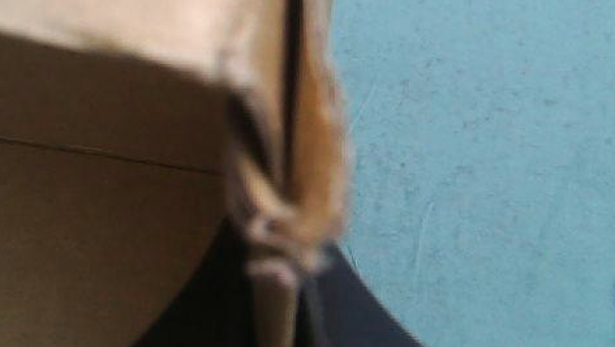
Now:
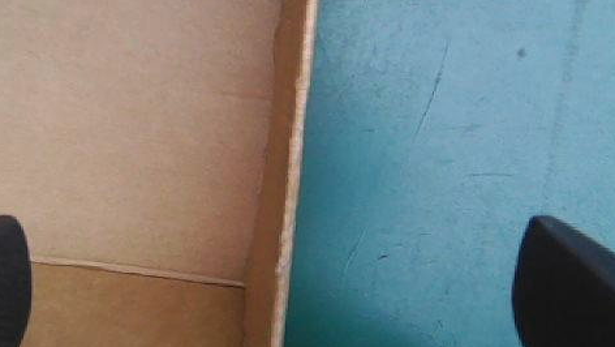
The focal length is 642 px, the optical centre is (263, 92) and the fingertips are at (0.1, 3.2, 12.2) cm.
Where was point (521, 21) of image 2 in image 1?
[552, 326]
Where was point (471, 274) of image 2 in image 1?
out of view
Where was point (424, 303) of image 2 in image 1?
out of view
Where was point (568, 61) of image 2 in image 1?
out of view
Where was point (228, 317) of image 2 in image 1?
out of view
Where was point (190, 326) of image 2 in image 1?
out of view
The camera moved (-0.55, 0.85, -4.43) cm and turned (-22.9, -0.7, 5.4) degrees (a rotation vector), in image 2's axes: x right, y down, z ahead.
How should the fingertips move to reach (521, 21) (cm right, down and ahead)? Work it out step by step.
In image 1: (552, 326)
Lens distortion: small
Corrected for the turn = (552, 326) rotated by (22.9, 0.7, -5.4) degrees = (554, 34)
Disparity in x = 554 - 521 = 33 px
Pixels from centre = 554 - 263 = 291 px
Depth = (focal length * move right - pixels from centre * move ahead) / disparity = (642 * (-0.55) - 291 * (-4.43)) / 33 = (-353.1 - (-1289.13)) / 33 = 936.03 / 33 = 28.4 cm
Right of the camera = (x - centre x) * depth / focal length = (521 - 263) * 28.4 / 642 = 11.4 cm
Down from the camera = (y - centre y) * depth / focal length = (21 - 92) * 28.4 / 642 = -3.1 cm
From the fingertips = (right, down, depth) - fingertips = (11.4, -3.1, 28.4) - (0.1, 3.2, 12.2) = (11.3, -6.3, 16.2) cm
Between the fingers? no
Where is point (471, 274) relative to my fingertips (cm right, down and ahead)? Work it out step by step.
In image 1: out of view, so can't triangulate
Depth by eye: about 28.3 cm
Right of the camera = (x - centre x) * depth / focal length = (471 - 263) * 28.3 / 642 = 9.2 cm
Down from the camera = (y - centre y) * depth / focal length = (274 - 92) * 28.3 / 642 = 8.0 cm
From the fingertips = (right, down, depth) - fingertips = (9.2, 8.0, 28.3) - (0.1, 3.2, 12.2) = (9.1, 4.8, 16.1) cm
Between the fingers? no
